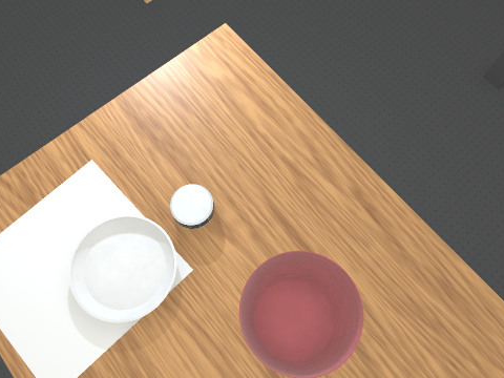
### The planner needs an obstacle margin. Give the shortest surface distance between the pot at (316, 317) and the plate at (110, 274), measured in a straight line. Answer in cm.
15 cm.

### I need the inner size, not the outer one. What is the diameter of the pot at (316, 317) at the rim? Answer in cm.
19 cm.

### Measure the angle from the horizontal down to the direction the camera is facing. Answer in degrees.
70 degrees.

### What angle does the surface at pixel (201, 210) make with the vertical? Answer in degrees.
89 degrees.

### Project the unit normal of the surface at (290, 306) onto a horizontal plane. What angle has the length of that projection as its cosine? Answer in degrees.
90 degrees.

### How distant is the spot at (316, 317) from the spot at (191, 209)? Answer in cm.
31 cm.

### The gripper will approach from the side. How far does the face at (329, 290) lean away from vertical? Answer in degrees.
15 degrees.

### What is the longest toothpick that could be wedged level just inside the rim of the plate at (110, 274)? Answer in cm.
20 cm.

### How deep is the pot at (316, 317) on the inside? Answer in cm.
15 cm.

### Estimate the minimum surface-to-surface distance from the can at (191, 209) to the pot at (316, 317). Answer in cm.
16 cm.

